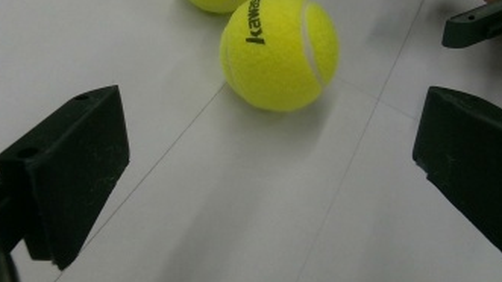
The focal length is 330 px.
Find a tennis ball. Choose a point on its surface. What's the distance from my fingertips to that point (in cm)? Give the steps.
Where the fingertips would meet: at (280, 149), depth ≈ 11.2 cm
Tennis ball: at (279, 43), depth ≈ 15.7 cm
Ahead = object depth − fingertip depth = 15.7 − 11.2 = 4.5 cm
Right of the fingertips ≈ 0.4 cm
Down from the fingertips ≈ -4.8 cm
Straight-line distance = √(ahead² + right² + down²) = √(4.5² + 0.4² + (-4.8)²) = 6.6 cm
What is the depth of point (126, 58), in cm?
21.0
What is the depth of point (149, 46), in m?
0.220
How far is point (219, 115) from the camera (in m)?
0.198
